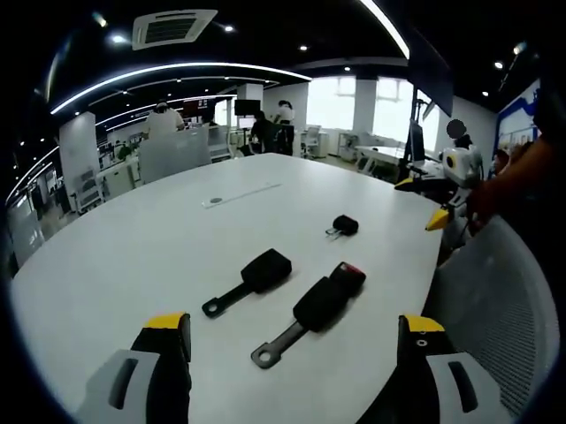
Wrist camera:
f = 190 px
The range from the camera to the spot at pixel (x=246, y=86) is 489.7cm.
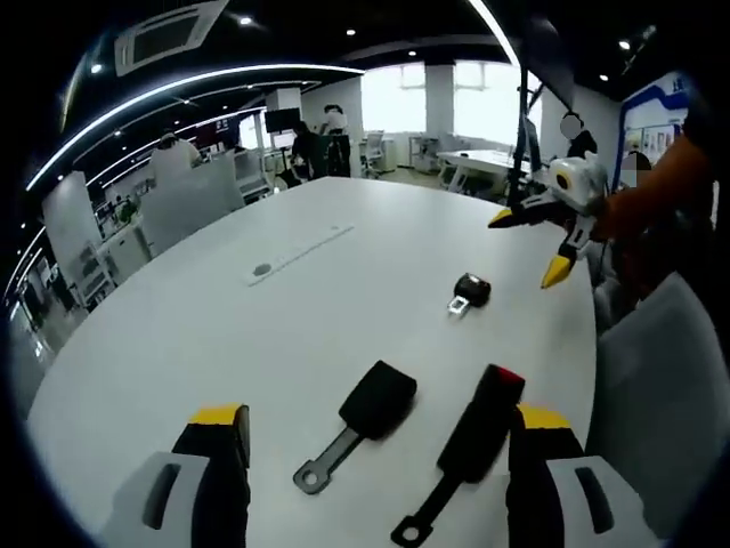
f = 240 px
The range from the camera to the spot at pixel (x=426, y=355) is 28.2cm.
